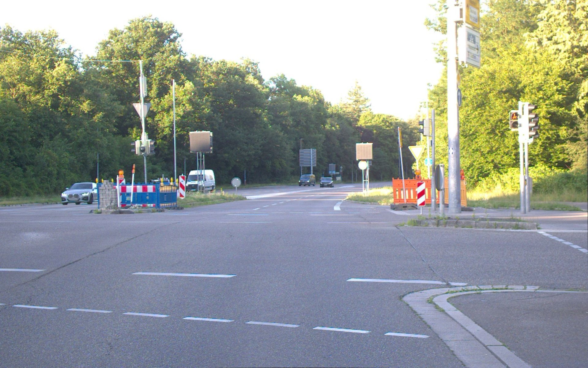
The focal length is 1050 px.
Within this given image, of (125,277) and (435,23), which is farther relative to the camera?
(435,23)

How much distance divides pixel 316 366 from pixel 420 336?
5.19 ft

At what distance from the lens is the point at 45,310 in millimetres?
10962

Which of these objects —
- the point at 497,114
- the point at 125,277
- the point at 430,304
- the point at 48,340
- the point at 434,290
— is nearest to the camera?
the point at 48,340

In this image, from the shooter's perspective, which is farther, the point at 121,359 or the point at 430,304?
the point at 430,304

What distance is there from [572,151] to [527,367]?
53.8 metres

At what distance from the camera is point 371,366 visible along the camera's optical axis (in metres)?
7.87

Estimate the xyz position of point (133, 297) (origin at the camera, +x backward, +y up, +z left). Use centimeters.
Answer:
(-1195, -132, 181)

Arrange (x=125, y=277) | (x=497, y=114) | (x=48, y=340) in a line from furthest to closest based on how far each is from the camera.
(x=497, y=114), (x=125, y=277), (x=48, y=340)

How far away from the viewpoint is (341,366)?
790 centimetres

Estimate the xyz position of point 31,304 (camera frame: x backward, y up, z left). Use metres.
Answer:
(-11.45, -1.34, 2.85)

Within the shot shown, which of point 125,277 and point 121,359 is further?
point 125,277

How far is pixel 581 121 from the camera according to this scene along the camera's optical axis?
6286cm

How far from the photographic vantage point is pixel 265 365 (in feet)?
26.2

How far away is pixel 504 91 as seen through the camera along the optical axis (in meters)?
59.9

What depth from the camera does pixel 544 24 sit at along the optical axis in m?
78.8

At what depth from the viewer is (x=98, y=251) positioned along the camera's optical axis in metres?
18.6

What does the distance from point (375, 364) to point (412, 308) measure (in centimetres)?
308

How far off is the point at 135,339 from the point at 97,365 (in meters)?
1.14

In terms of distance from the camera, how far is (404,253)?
16.8 meters

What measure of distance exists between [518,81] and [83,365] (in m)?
54.8

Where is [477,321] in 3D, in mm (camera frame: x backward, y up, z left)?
(-10063, -1348, -1775)

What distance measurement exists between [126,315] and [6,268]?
19.0 ft
